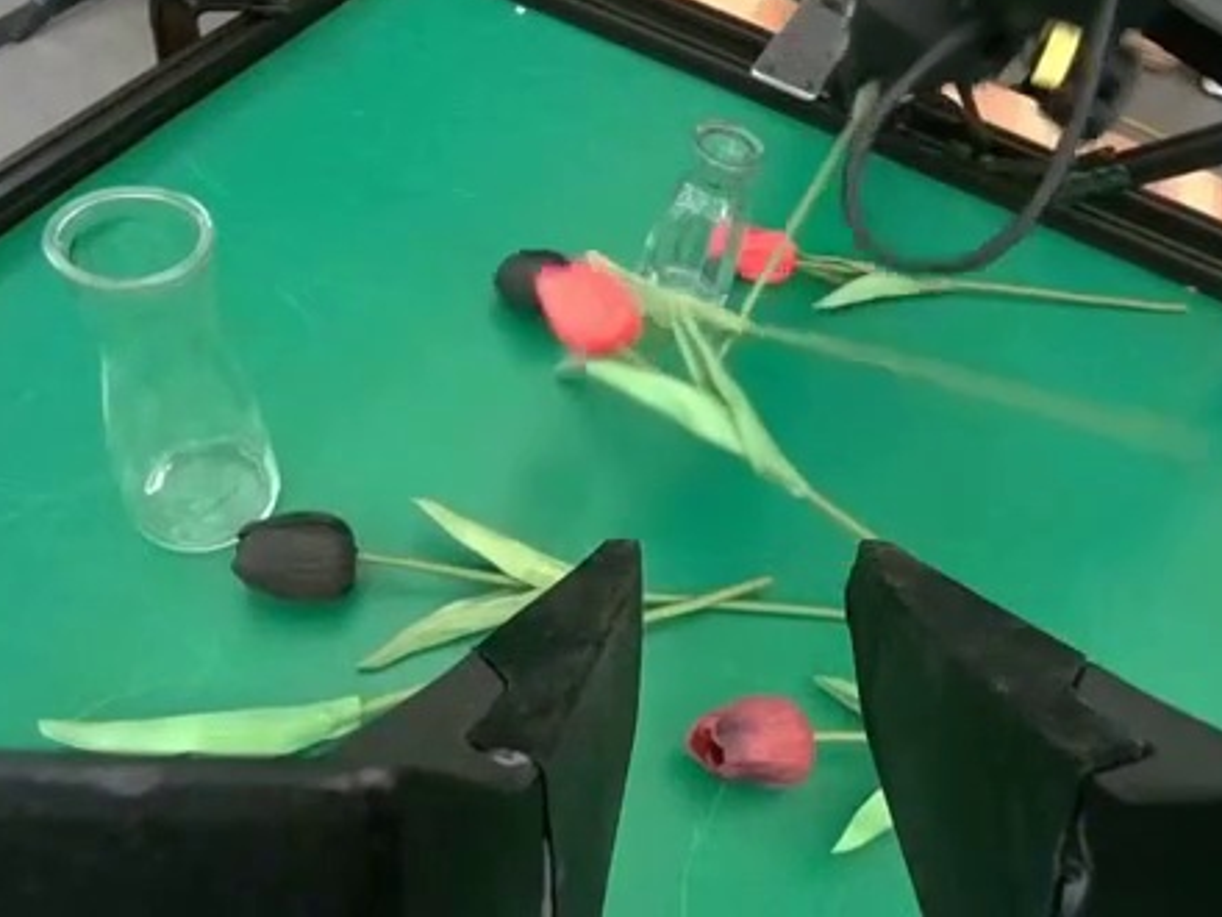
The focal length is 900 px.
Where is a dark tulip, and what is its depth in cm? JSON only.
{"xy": [293, 551], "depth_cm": 33.5}
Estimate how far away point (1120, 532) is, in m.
0.470
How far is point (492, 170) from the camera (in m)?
0.542
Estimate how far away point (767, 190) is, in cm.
58.5
